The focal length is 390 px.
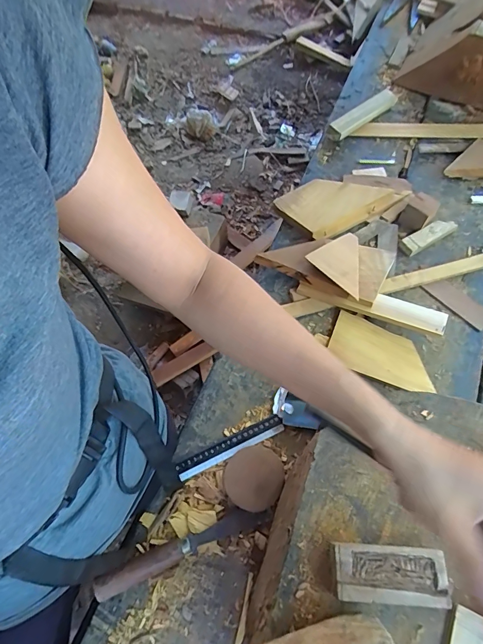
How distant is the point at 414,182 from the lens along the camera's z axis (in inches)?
33.94

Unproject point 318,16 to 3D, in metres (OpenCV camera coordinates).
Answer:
(0.397, -1.566, 1.980)

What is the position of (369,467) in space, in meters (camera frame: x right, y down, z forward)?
(0.146, 0.165, 0.441)

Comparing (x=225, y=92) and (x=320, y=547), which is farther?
(x=225, y=92)

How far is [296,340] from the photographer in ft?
1.055

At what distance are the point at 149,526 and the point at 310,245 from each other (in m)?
0.559

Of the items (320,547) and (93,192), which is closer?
(93,192)

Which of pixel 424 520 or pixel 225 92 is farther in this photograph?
pixel 225 92

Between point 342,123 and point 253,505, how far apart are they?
2.687 feet

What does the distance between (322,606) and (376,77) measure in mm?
1179

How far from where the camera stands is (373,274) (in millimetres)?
723

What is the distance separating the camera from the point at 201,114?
1837mm

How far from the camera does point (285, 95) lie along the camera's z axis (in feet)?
6.373

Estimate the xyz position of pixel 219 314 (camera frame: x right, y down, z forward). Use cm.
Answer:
(-1.9, -0.6, 32.9)

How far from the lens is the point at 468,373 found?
26.25 inches

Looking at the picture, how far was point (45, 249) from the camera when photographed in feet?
0.659

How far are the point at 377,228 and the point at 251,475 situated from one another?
1.805 feet

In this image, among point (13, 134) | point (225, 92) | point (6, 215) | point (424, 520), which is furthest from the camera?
point (225, 92)

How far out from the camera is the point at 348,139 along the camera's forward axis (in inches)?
35.79

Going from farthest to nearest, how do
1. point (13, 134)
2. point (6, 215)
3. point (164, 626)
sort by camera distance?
1. point (164, 626)
2. point (6, 215)
3. point (13, 134)

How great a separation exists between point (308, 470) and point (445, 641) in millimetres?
194

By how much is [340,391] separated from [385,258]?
0.498m

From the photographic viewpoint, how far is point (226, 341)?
0.340m
